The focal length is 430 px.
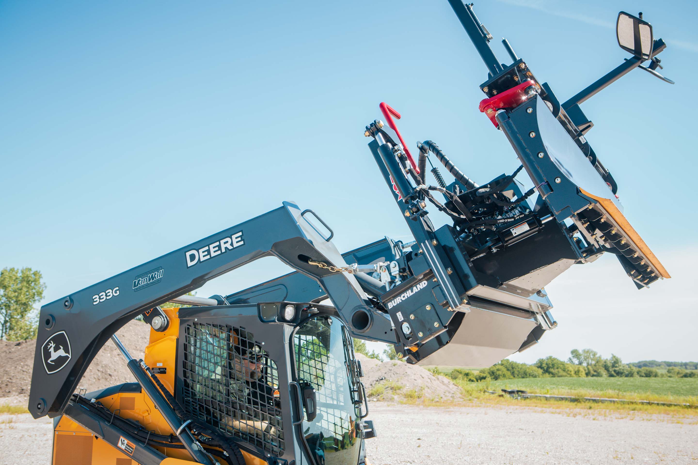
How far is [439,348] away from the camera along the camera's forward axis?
11.6 ft

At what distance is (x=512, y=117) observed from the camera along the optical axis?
3205 millimetres

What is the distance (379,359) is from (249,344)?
30240mm

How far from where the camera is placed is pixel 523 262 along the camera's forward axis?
3.61m

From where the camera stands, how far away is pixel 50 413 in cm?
376

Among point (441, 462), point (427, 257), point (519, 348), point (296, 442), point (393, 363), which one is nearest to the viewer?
point (296, 442)

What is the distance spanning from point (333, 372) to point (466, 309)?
115cm

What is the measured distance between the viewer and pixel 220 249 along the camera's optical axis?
3.56 metres

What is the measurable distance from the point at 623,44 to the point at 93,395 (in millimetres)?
5412

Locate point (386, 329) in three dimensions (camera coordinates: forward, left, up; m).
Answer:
(3.59, -0.32, -0.81)

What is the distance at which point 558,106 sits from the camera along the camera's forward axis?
3564 mm

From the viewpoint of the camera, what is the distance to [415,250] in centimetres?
379

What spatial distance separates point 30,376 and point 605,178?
2907 cm

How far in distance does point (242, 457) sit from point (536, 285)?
280cm

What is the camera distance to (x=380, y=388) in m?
21.4

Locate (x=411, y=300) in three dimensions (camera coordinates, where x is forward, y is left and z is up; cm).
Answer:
(356, -52, -57)

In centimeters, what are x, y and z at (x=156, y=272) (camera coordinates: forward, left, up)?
(370, 166, -35)

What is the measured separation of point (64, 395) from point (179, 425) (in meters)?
1.35

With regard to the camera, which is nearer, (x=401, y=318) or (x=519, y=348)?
(x=401, y=318)

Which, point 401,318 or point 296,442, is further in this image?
point 401,318

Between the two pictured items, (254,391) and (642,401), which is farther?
(642,401)

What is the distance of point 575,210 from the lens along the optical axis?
291 centimetres

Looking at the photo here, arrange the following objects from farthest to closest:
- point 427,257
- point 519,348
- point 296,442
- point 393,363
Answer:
point 393,363 > point 519,348 > point 427,257 > point 296,442
